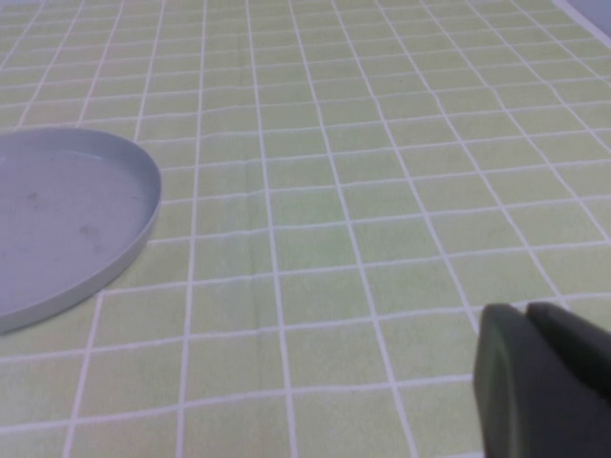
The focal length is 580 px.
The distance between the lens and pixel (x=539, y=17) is 0.63 m.
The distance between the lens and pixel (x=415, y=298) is 0.32 m.
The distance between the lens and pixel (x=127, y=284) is 0.34 m.
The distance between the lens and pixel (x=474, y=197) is 0.39 m.
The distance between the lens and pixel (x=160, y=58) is 0.59 m.
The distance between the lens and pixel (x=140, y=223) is 0.38 m.
